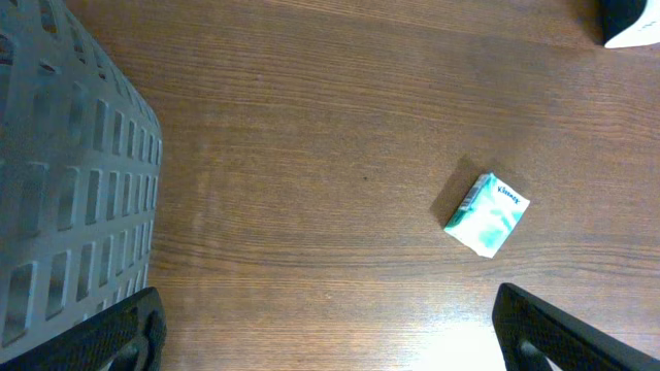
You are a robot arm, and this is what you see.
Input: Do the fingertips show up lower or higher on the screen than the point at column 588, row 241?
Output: The fingertips are lower in the image.
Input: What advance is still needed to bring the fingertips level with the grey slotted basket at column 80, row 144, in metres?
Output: Looks like 0.072 m.
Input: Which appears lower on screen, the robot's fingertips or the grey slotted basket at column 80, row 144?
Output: In the picture, the robot's fingertips appear lower than the grey slotted basket at column 80, row 144.
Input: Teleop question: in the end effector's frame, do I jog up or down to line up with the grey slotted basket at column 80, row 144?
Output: It's up.
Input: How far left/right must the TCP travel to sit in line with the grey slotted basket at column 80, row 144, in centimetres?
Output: I'd say 11.2 cm left.
